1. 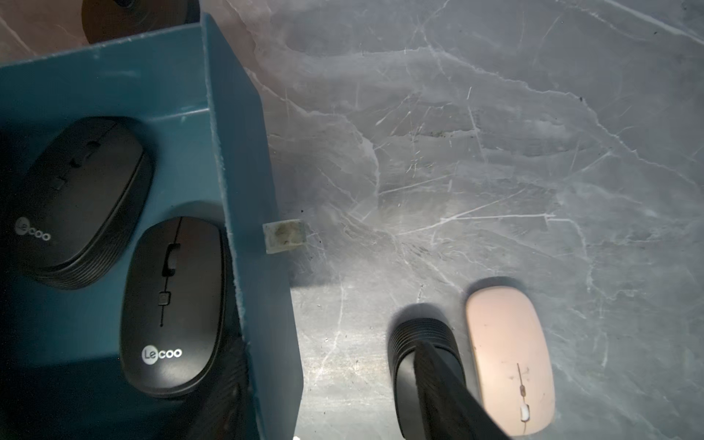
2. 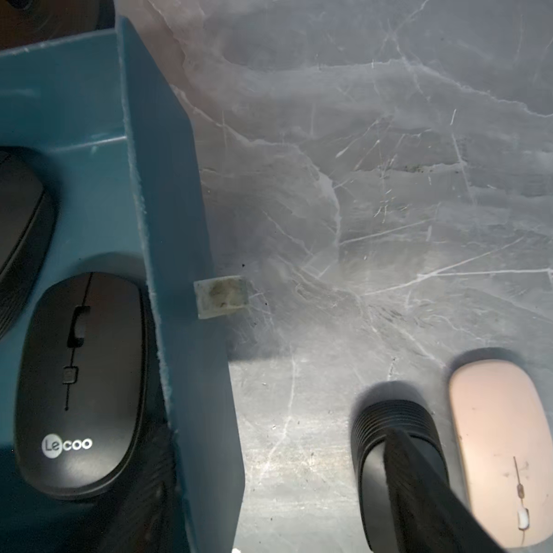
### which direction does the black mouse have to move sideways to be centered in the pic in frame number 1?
Right.

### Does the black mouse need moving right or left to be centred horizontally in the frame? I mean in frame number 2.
Right.

